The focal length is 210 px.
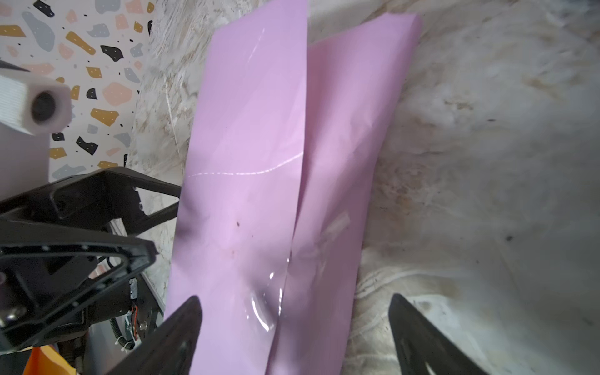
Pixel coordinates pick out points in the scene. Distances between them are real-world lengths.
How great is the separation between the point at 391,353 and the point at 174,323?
13.9 centimetres

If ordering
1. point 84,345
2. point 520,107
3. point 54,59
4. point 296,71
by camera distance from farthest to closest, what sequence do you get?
1. point 84,345
2. point 54,59
3. point 520,107
4. point 296,71

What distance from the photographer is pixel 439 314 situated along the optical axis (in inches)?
5.00

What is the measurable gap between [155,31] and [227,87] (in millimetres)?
562

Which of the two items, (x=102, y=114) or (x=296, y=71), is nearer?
(x=296, y=71)

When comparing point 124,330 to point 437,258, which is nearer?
point 437,258

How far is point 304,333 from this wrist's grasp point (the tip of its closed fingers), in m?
0.019

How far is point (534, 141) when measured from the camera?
0.362 feet

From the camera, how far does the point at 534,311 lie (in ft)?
0.342

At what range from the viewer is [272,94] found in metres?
0.102

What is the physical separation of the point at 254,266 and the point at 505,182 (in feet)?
0.469

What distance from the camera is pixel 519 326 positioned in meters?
0.107

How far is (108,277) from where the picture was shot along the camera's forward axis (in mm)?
129

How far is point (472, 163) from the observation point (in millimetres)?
124

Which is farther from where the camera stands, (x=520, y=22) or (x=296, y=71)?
(x=520, y=22)

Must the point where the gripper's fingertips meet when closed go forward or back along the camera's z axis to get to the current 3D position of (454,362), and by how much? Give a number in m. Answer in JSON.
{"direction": "back", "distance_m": 0.035}

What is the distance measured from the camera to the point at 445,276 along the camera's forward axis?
127mm

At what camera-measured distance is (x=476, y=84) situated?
0.127 m

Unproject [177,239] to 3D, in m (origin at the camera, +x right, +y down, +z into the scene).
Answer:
(-0.093, 0.039, 0.164)

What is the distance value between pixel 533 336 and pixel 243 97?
0.617 ft

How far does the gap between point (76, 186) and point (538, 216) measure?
0.303 m

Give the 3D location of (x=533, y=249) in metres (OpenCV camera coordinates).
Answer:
(0.121, 0.030, 0.107)

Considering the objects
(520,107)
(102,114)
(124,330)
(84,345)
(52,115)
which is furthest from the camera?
(84,345)

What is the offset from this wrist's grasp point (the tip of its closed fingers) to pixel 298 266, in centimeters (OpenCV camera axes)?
(0.2, -1.5, 0.5)

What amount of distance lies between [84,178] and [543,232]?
30.9cm

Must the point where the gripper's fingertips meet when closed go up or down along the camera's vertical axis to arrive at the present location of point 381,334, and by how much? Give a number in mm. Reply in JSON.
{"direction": "down", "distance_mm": 46}

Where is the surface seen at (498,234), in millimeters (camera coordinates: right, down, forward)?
(111, 25, 115)
